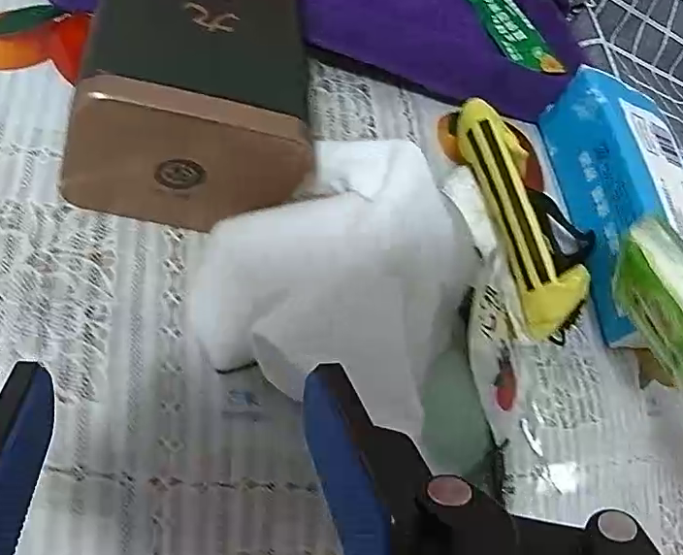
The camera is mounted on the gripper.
Q: What distance is pixel (104, 191) from the camera at? Answer in inches. Leave out the unit.
A: 7.8
Q: Could you estimate how far pixel (325, 553) is from the camera? Answer in inches. Leave out the unit.
A: 7.7
Q: how far pixel (11, 80) from pixel (104, 191)
Answer in inches. Leave out the unit.
A: 3.1
Q: So how far is pixel (633, 2) from pixel (325, 553)? Answer in inches. Leave out the unit.
A: 20.6
